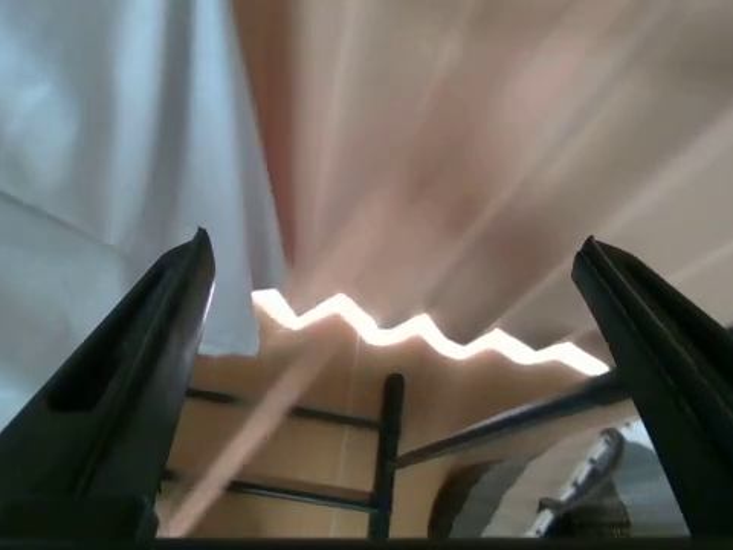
how far behind the spot at (45, 71), depth-wise, is the spot at (127, 72)? around 37 mm
how far behind the spot at (115, 350), depth-wise, is the spot at (307, 428)? around 927 mm
how far behind the spot at (258, 485), depth-wise, is the spot at (501, 310)? around 146 mm
